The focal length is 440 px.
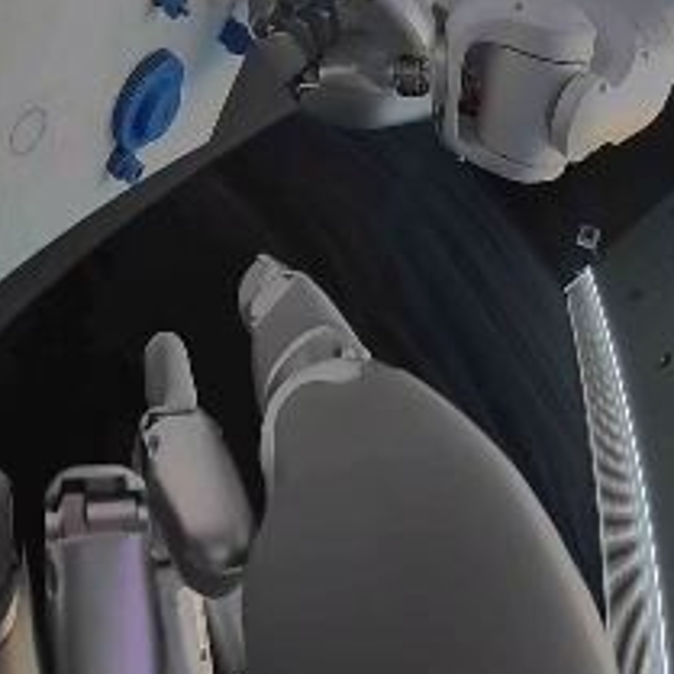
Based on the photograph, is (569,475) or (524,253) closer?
(569,475)

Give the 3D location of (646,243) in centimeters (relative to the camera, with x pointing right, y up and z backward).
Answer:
(199.4, 55.4, -245.8)

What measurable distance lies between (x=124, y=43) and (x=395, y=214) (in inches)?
54.36

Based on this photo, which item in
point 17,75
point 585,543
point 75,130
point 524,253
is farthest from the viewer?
point 524,253

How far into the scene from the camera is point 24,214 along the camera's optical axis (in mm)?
216

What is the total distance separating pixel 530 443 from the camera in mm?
1433

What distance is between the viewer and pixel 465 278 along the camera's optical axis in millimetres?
1696

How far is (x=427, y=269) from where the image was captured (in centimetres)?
150.0

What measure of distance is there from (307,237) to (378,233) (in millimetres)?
348

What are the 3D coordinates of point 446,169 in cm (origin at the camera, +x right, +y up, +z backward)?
(58.9, 72.8, -228.7)

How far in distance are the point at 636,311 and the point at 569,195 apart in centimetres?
87.4

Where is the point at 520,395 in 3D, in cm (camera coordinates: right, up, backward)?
(68.6, -15.5, -155.0)

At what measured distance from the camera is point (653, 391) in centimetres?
171.2

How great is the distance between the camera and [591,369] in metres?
2.15

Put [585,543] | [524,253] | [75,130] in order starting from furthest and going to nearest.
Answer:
[524,253], [585,543], [75,130]

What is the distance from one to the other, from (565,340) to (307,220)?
1.83 metres

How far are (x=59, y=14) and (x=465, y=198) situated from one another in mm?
2285

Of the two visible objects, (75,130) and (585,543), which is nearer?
(75,130)

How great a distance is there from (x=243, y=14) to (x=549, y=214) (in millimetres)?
2928

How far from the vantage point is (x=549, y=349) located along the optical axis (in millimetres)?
2025

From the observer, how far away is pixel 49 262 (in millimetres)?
288

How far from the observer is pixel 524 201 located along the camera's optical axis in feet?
9.17
